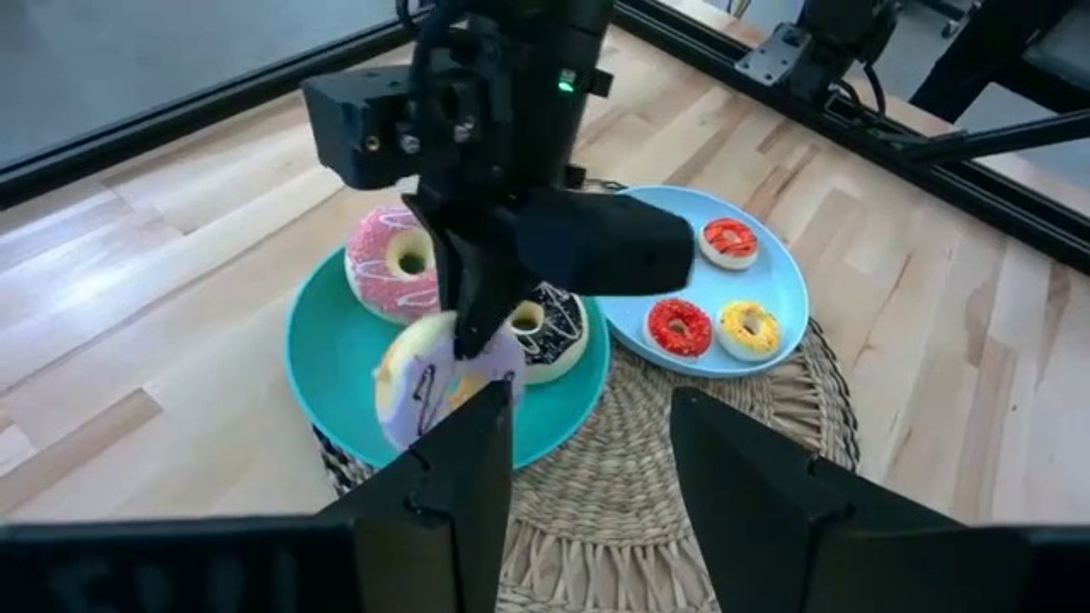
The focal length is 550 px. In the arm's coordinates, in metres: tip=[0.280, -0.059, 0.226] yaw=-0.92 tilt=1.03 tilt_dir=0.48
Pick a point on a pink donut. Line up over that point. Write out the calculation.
Pink donut: at (401, 257)
Where the gripper would land: (454, 608)
Gap right in the image ≈ -0.059 m
Gap up in the image ≈ 0.185 m
Image right, in the arm's axes = (cos(yaw), sin(yaw)) = (cos(-0.92), sin(-0.92)) = (0.606, -0.796)
Image up, in the arm's axes = (-sin(yaw), cos(yaw)) = (0.796, 0.606)
Move = gap right * image right + gap up * image up = -0.059 * (0.606, -0.796) + 0.185 * (0.796, 0.606) = (0.112, 0.159) m
Goal = tip + move = (0.280, -0.059) + (0.112, 0.159) = (0.392, 0.100) m
Distance to move = sqrt(0.112^2 + 0.159^2) = 0.194 m
Lined up already (within 0.02 m)? 0.194 >= 0.02, so no
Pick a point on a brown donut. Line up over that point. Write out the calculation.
Brown donut: at (557, 329)
Where the gripper would land: (454, 608)
Gap right in the image ≈ 0.043 m
Gap up in the image ≈ 0.148 m
Image right, in the arm's axes = (cos(yaw), sin(yaw)) = (cos(-0.92), sin(-0.92)) = (0.606, -0.796)
Image up, in the arm's axes = (-sin(yaw), cos(yaw)) = (0.796, 0.606)
Move = gap right * image right + gap up * image up = 0.043 * (0.606, -0.796) + 0.148 * (0.796, 0.606) = (0.144, 0.055) m
Goal = tip + move = (0.280, -0.059) + (0.144, 0.055) = (0.424, -0.004) m
Distance to move = sqrt(0.144^2 + 0.055^2) = 0.154 m
Lined up already (within 0.02 m)? 0.154 >= 0.02, so no
